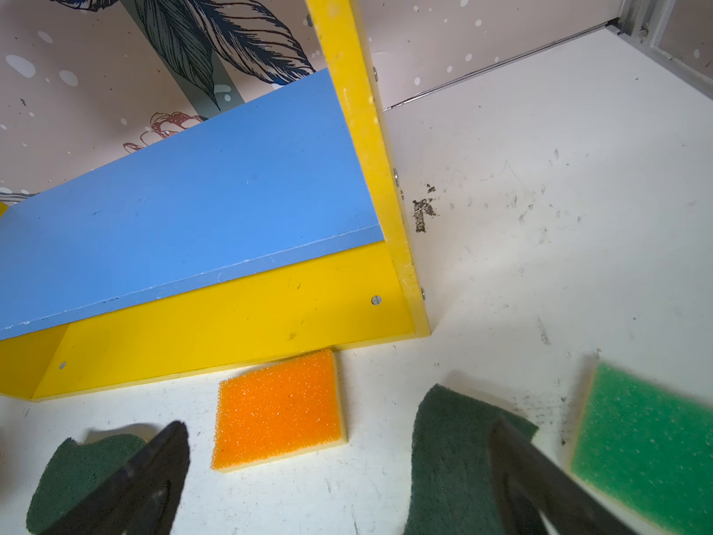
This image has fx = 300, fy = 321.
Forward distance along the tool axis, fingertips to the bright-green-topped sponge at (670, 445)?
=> about 0.045m
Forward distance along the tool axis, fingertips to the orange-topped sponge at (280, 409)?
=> about 0.113m
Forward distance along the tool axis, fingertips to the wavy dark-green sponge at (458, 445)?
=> about 0.064m
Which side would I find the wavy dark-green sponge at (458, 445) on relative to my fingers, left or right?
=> right
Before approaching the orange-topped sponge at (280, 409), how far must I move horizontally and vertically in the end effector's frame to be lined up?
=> left by 0.050m, down by 0.128m
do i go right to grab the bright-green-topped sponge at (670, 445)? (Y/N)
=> Y
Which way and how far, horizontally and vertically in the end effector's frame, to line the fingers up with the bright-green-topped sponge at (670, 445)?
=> right by 0.183m, down by 0.069m
